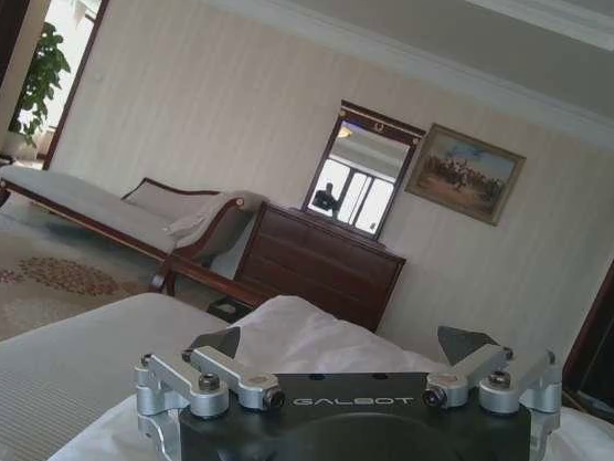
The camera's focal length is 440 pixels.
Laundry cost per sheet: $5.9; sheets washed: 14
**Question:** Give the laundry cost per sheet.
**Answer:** $5.9

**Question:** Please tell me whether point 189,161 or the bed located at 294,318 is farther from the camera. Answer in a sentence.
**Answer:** Comparing how far point 189,161 and the bed located at 294,318 are from the camera, the farther is point 189,161.

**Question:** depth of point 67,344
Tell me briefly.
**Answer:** The depth of point 67,344 is 113 cm.

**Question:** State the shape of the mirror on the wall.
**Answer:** Rectangular

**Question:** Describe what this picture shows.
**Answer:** A tilted view of a room with a bed with white bedding, a chaise longue, a dark dresser, a mirror and a framed painting, with a robot gripper in the foreground.

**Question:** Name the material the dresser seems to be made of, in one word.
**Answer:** Wood

